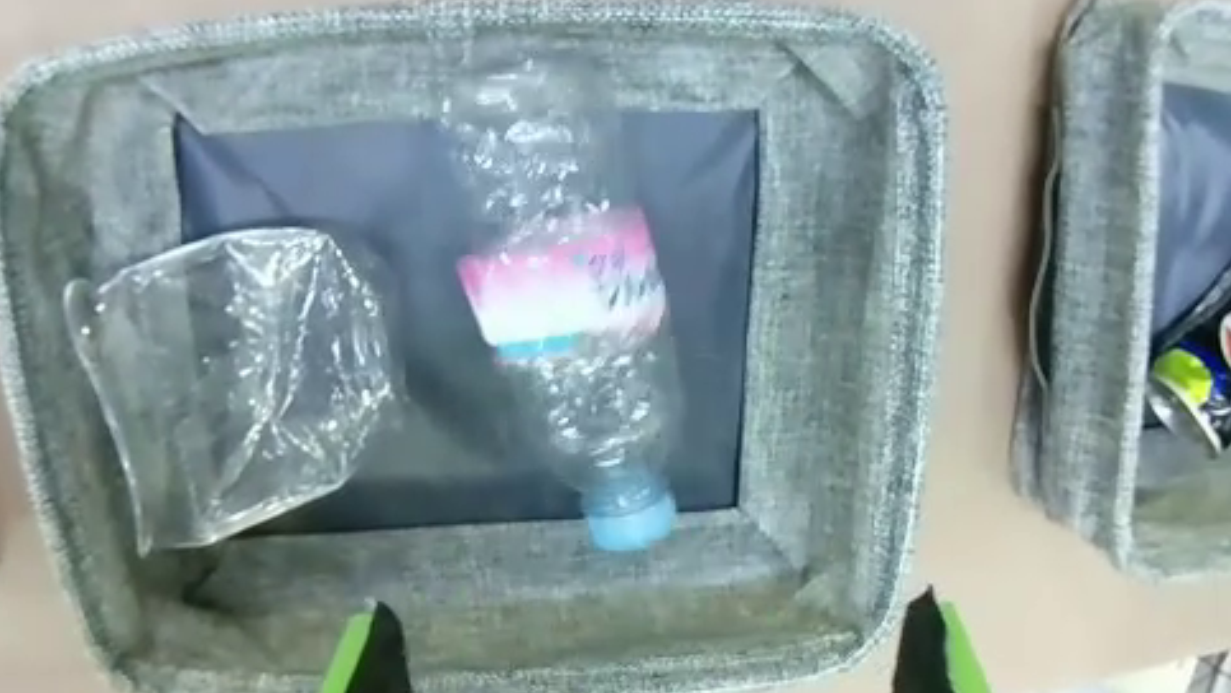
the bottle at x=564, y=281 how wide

Around 5.9 cm across.

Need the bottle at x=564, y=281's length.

That's around 17.4 cm.

